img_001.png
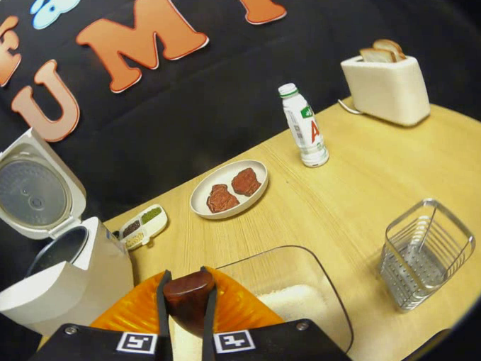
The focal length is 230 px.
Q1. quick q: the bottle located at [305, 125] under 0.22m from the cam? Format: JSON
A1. {"result": false}

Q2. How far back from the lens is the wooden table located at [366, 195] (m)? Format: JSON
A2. {"result_m": 0.330}

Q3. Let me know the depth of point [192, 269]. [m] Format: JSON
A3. {"result_m": 0.367}

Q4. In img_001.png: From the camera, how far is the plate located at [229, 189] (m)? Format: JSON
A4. {"result_m": 0.549}

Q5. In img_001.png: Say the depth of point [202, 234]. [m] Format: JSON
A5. {"result_m": 0.446}

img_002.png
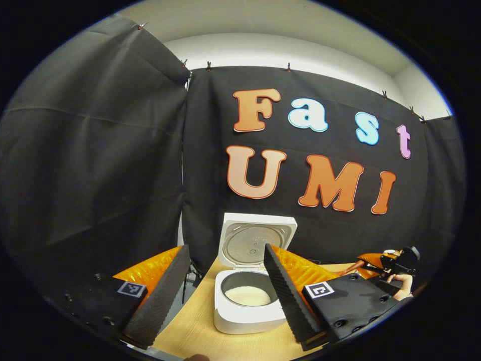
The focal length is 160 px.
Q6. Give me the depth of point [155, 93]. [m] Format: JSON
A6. {"result_m": 0.601}

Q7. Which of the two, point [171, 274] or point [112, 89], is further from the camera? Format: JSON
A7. {"result": "point [112, 89]"}

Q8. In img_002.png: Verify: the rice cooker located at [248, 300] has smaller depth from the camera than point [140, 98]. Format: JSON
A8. {"result": true}

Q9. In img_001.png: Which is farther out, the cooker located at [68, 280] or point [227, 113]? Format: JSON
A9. {"result": "point [227, 113]"}

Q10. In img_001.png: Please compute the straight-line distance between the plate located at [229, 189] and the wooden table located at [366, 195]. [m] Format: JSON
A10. {"result_m": 0.319}

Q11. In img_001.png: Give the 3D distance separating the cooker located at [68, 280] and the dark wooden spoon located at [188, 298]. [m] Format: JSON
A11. {"result_m": 0.227}

